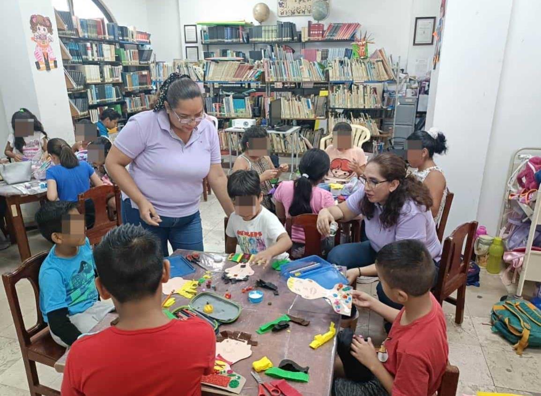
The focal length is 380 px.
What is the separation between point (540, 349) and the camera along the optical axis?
230 centimetres

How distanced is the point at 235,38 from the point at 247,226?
18.7 ft

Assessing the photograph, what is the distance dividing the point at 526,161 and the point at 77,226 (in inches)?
122

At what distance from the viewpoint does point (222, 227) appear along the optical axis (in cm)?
423

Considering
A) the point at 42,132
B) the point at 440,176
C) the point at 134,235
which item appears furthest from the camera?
the point at 42,132

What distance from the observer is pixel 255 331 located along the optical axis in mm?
1318

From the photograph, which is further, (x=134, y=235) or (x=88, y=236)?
(x=88, y=236)

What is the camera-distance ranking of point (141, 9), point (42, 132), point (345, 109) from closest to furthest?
1. point (42, 132)
2. point (345, 109)
3. point (141, 9)

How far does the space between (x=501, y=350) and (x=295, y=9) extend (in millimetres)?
6155

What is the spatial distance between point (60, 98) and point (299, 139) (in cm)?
343

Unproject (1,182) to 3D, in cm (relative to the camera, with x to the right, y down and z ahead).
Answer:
(-239, -14, 339)

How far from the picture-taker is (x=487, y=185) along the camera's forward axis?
10.9ft

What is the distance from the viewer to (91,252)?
187cm

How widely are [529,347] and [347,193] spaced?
1.49 meters

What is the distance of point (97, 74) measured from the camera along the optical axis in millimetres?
6000

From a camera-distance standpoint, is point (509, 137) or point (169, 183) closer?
point (169, 183)

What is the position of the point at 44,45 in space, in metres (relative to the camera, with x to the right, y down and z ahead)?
(-2.63, -1.78, 4.45)

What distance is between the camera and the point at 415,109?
548 cm

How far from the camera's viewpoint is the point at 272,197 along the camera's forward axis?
283 cm

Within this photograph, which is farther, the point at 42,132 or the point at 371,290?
the point at 42,132

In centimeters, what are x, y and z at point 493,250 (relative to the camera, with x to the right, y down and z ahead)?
(185, 44, 316)

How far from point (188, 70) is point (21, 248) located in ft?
14.1

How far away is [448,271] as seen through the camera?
2.15 metres
